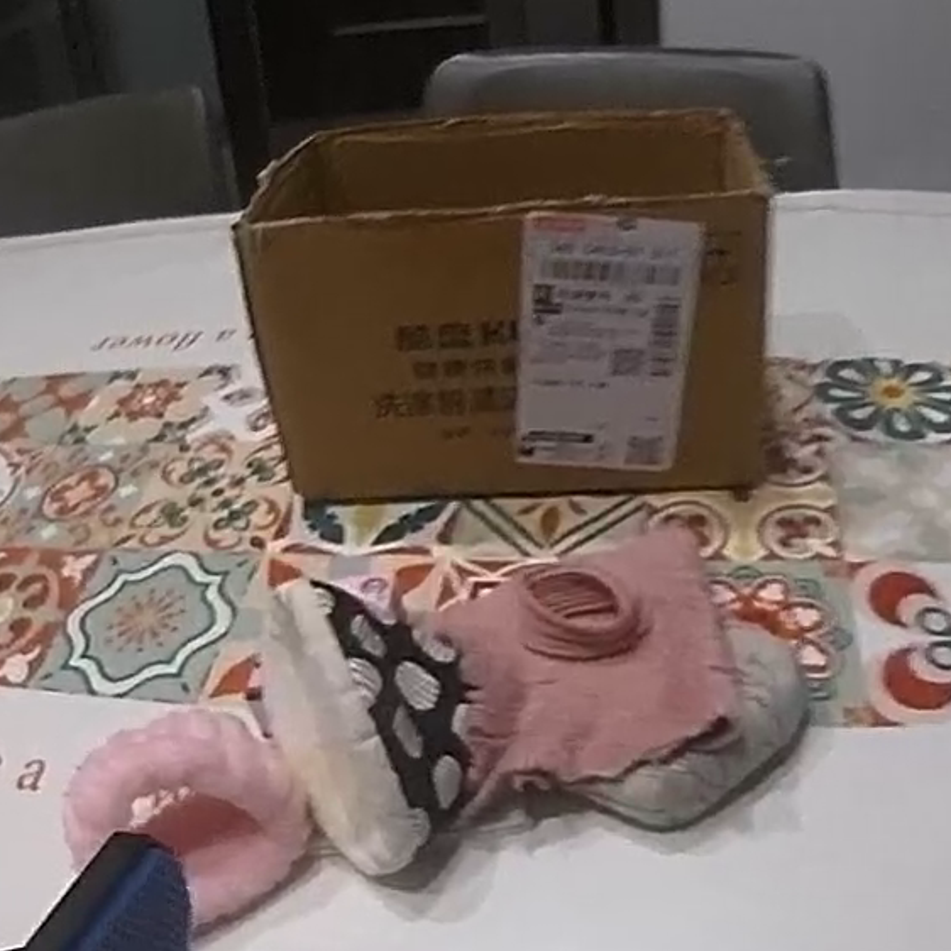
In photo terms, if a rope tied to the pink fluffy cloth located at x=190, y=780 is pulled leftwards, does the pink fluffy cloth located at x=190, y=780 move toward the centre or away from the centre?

Away from the centre

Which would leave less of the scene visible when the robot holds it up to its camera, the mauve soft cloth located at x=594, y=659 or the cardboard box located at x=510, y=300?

The cardboard box

